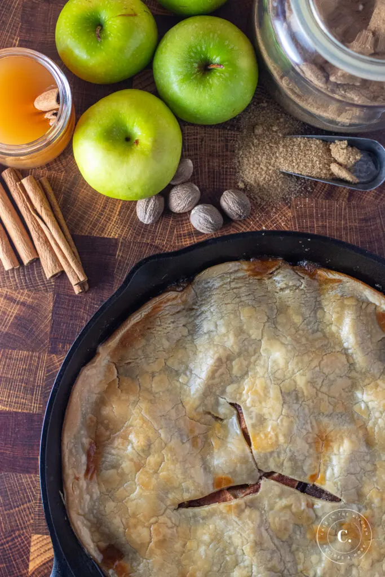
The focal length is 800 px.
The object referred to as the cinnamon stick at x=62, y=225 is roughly nine centimetres long.
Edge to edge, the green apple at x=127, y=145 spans seven centimetres.
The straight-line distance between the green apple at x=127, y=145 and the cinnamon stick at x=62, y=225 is eight centimetres.
